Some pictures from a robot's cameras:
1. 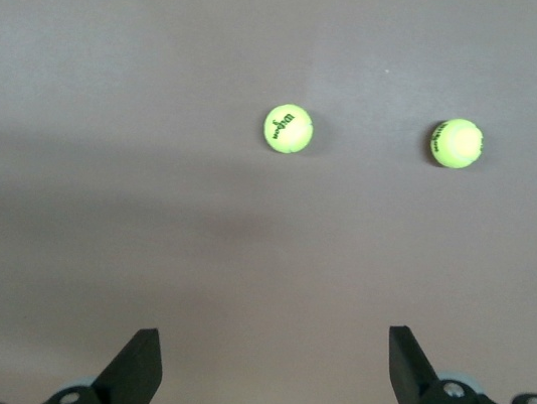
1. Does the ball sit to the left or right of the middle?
right
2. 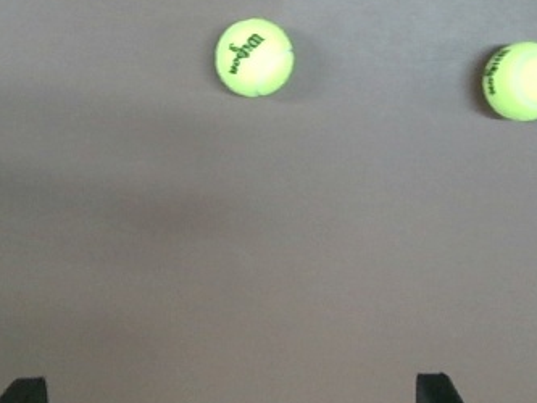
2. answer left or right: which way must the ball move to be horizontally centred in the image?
left
